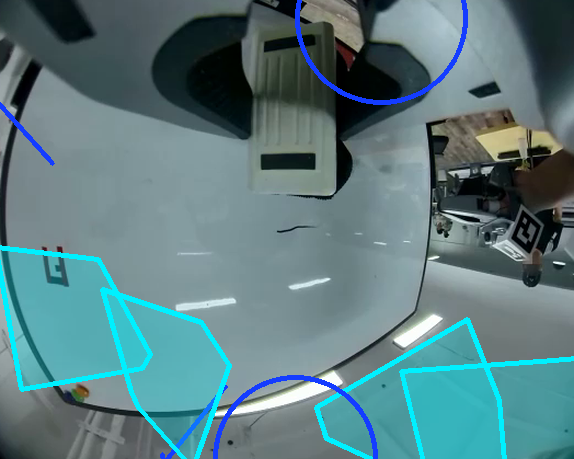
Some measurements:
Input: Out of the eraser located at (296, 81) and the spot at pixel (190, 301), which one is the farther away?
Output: The spot at pixel (190, 301) is the farther one.
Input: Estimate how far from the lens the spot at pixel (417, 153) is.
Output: The camera is 47.5 cm from the spot at pixel (417, 153).
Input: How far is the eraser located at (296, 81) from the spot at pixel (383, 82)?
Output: I get 5.2 cm.
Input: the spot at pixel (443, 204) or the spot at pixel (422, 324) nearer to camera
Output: The spot at pixel (443, 204) is nearer.
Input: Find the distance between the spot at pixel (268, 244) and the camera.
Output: The spot at pixel (268, 244) sits about 26.1 cm away.
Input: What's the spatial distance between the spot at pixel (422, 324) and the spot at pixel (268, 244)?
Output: I get 321.7 cm.
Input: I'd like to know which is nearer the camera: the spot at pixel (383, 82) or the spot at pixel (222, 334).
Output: I'd say the spot at pixel (383, 82).
